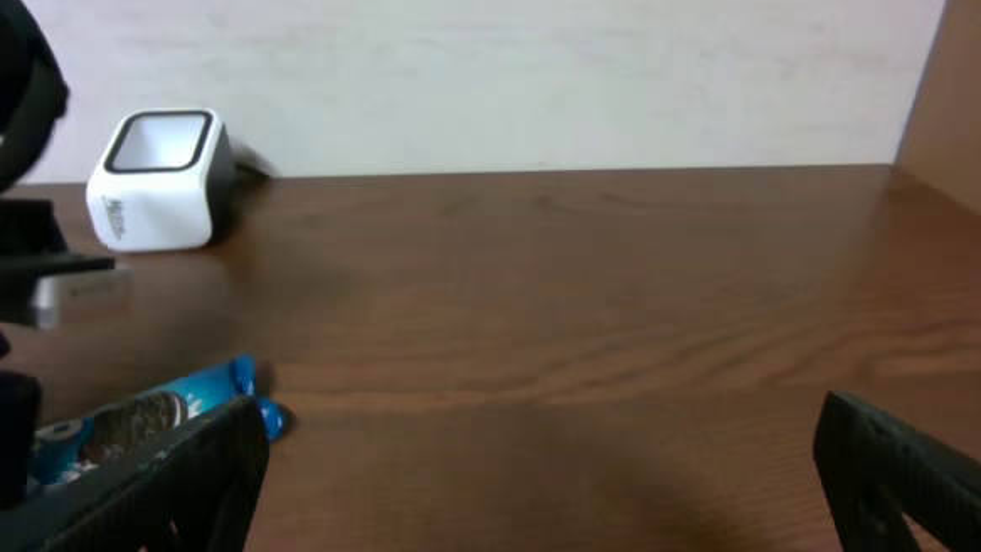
how far to the scanner near x=159, y=177 from the fingertips
Answer: Distance is 44.1 centimeters.
